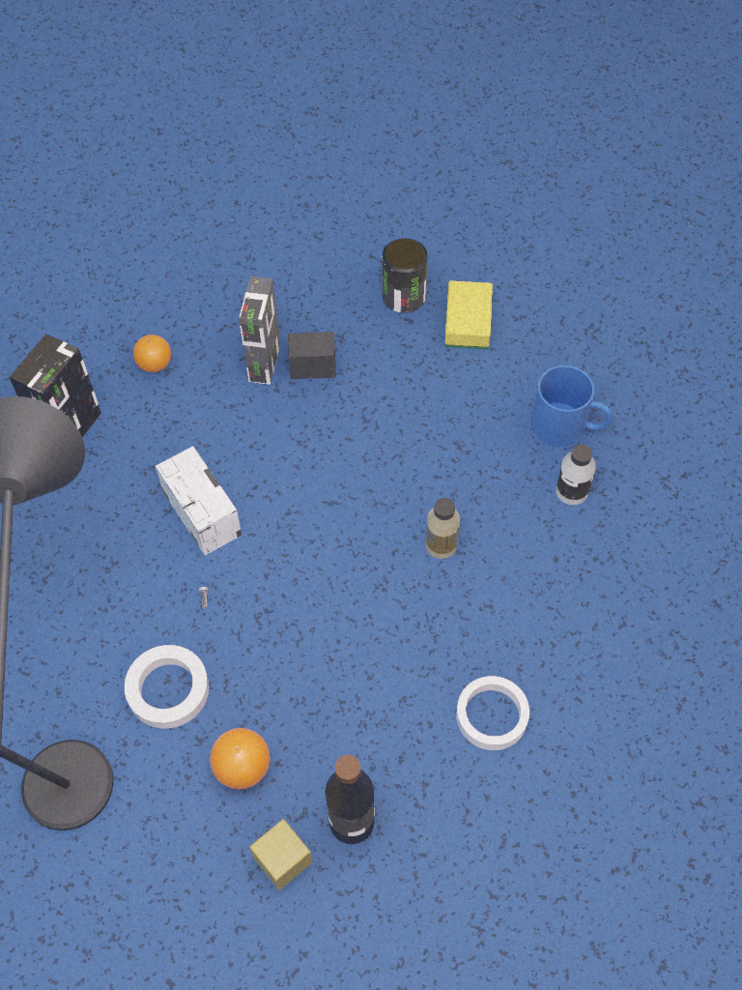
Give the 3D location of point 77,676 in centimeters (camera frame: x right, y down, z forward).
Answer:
(-41.7, 25.8, 173.0)

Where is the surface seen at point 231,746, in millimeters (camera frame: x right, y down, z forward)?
(-184, 331, 1600)

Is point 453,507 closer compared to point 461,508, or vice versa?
point 453,507

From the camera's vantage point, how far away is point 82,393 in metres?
1.876

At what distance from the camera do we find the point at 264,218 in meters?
2.169

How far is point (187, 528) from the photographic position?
1.840 m

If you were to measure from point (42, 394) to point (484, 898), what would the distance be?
93.8 cm

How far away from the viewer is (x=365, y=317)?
2054mm

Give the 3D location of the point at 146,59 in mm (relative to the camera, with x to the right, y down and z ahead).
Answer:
(-440, -853, 2383)

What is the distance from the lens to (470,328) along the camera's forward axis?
199.3 centimetres

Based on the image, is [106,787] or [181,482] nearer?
[106,787]

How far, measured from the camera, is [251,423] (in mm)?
1946

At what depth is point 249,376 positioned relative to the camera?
1.974m

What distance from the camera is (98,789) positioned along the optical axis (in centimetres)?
162.8

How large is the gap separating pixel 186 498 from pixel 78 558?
0.640 feet

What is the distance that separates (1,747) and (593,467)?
3.049 ft

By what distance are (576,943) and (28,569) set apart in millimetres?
937

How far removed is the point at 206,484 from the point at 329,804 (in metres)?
0.534

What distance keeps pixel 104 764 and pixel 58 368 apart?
1.895ft

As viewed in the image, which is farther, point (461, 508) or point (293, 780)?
point (461, 508)

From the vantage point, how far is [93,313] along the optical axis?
6.767ft
